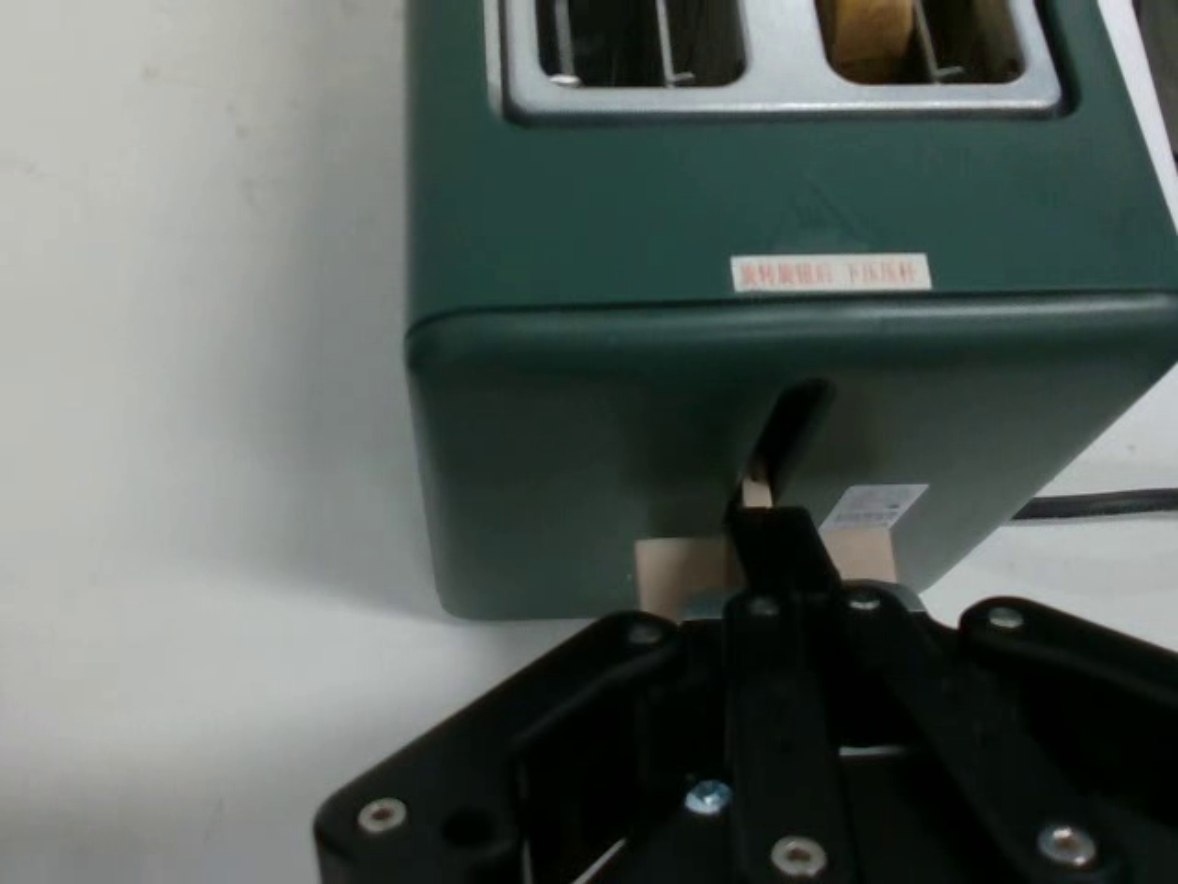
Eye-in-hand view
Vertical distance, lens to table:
29.9 cm
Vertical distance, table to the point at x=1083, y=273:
15.9 cm
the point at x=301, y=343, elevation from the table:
0.0 cm
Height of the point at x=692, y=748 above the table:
15.3 cm
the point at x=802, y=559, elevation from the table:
13.9 cm
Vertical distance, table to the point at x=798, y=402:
13.7 cm
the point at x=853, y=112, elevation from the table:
15.9 cm
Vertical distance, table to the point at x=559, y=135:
15.9 cm
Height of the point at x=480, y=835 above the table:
18.4 cm
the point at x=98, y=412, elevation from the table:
0.0 cm
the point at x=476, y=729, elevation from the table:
17.3 cm
